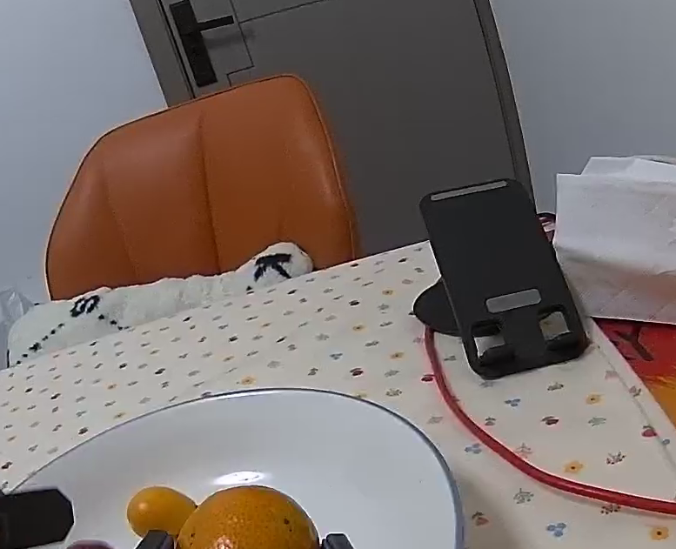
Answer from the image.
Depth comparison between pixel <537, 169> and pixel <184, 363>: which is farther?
Probably pixel <537, 169>.

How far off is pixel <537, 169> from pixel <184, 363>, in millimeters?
~1464 mm

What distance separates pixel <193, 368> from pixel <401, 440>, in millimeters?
Just about 228 mm.

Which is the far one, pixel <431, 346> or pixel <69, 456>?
My answer is pixel <431, 346>.

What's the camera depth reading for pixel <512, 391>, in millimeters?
Roughly 304 mm.

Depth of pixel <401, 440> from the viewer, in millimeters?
Around 228 mm.

